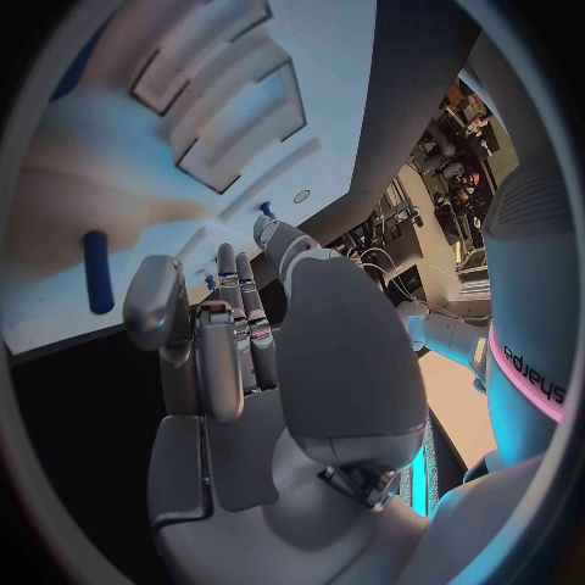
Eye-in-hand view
<question>Estimate the distance between the camera and the spot at (405, 262). In inches, please.</question>
<answer>50.0 in.</answer>
<question>Which of the spot at (395, 166) and the spot at (386, 246) is at the front, depth-wise?</question>
<answer>The spot at (395, 166).</answer>
<question>Given 3 in, is the spot at (211, 230) nearer the camera than that?</question>
<answer>No.</answer>
<question>Tell me the distance from the viewpoint to the spot at (276, 170). In inches, please.</question>
<answer>5.1 in.</answer>
<question>distance camera the spot at (295, 195)
In inches, please.</question>
<answer>7.0 in.</answer>
<question>What's the range from the camera to the spot at (215, 135)? In inches, please.</question>
<answer>2.4 in.</answer>
<question>In the actual world, the spot at (211, 230) is how far from the spot at (405, 262)? In inches, please.</question>
<answer>63.5 in.</answer>
